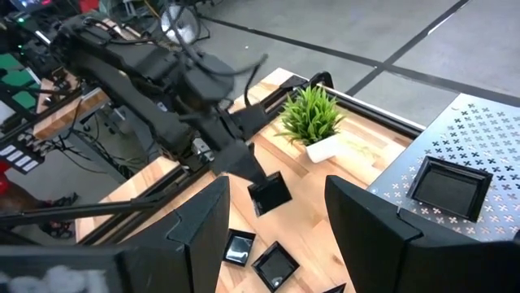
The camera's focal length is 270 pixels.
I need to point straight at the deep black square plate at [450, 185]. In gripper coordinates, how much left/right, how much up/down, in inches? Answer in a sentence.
To line the gripper up with the deep black square plate at [450, 185] in its own frame, it should move 7.7 inches to the right and 3.3 inches down.
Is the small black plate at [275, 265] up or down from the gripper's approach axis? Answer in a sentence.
For pointing at the small black plate at [275, 265], the required vertical shift in the gripper frame is down.
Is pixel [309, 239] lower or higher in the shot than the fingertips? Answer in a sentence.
In the shot, pixel [309, 239] appears lower than the fingertips.
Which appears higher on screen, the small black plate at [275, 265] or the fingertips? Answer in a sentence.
In the shot, the fingertips appear higher than the small black plate at [275, 265].
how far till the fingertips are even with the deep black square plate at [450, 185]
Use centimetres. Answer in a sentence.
The approach depth from the fingertips to the deep black square plate at [450, 185] is about 15.2 centimetres.
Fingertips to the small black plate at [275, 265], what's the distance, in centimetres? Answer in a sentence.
Right now, the small black plate at [275, 265] is 39.0 centimetres from the gripper tips.
